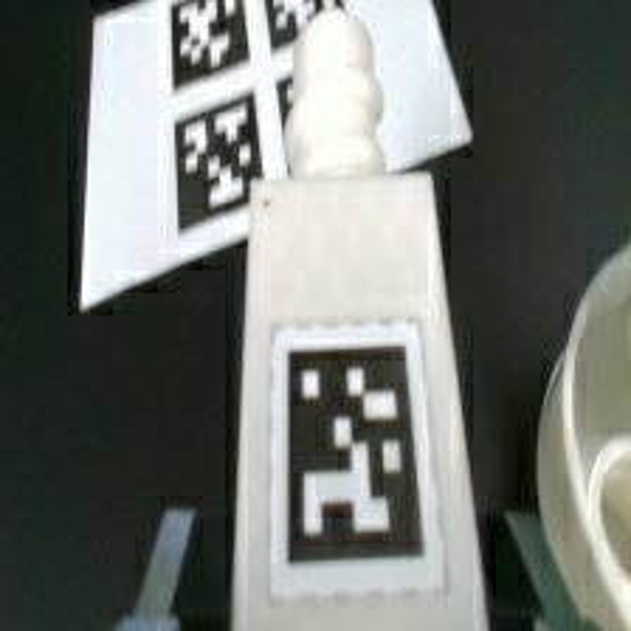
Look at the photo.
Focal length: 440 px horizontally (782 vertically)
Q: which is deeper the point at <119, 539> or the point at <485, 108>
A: point at <485, 108>
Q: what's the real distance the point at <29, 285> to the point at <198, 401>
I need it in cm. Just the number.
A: 10.8
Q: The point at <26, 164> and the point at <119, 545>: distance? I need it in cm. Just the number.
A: 15.7
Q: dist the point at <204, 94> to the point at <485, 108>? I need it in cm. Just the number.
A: 16.3
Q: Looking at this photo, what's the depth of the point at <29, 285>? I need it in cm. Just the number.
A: 23.8
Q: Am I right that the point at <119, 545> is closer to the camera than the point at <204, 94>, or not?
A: Yes.
